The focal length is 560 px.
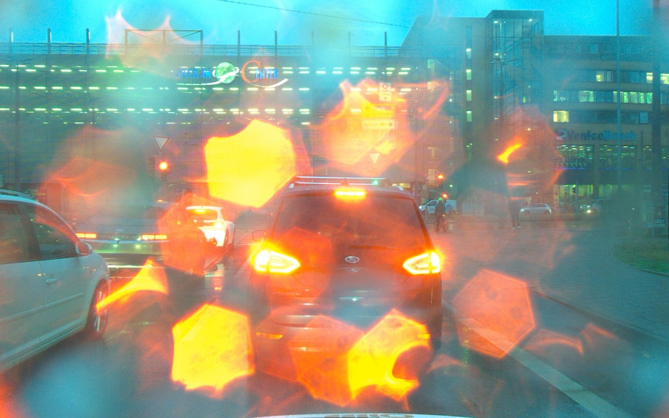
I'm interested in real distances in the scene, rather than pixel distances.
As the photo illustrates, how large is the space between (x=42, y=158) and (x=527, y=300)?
84074mm

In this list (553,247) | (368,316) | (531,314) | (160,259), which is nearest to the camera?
(368,316)

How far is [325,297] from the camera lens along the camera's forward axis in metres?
4.64

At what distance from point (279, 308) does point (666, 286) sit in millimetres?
7648

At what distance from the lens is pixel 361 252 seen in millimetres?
4722

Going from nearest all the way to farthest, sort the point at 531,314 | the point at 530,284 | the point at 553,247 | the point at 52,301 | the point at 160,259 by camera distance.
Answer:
the point at 52,301
the point at 531,314
the point at 160,259
the point at 530,284
the point at 553,247

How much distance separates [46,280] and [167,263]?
478 centimetres

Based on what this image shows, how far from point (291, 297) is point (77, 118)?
8444cm

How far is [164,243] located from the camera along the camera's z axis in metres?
9.86

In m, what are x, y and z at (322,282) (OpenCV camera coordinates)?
(-0.15, 0.61, 4.66)

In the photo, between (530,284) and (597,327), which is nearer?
(597,327)

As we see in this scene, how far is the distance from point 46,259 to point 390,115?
23141 mm

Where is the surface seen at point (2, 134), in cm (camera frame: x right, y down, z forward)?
(-4767, -949, 7937)

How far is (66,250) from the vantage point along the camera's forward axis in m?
5.52

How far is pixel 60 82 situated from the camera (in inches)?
3131

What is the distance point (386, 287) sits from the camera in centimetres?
468

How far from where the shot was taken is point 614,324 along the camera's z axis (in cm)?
753

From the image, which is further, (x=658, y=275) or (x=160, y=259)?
(x=658, y=275)

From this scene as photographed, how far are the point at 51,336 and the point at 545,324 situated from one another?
5957 mm

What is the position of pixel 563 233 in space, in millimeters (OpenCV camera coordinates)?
(9526, 1142, 23998)

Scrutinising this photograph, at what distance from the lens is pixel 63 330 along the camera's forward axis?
5375mm

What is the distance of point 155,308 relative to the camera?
9.65 meters

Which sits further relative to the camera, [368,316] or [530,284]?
[530,284]
